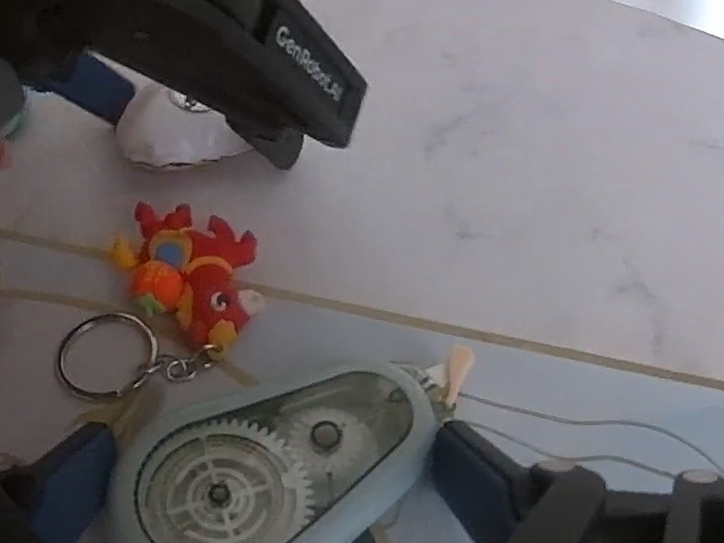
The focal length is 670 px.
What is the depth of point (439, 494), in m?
0.131
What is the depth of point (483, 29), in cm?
31.7
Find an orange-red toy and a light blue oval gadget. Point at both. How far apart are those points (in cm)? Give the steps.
Orange-red toy: pixel (182, 269), depth ≈ 19.0 cm
Light blue oval gadget: pixel (241, 495), depth ≈ 12.8 cm
Gap in the image plane ≈ 5.0 cm
Depth gap = 19.0 - 12.8 = 6.2 cm
Straight-line distance = √(gap in the image plane² + depth gap²) = √(5.0² + 6.2²) = 8.0 cm
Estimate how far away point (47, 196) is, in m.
0.229
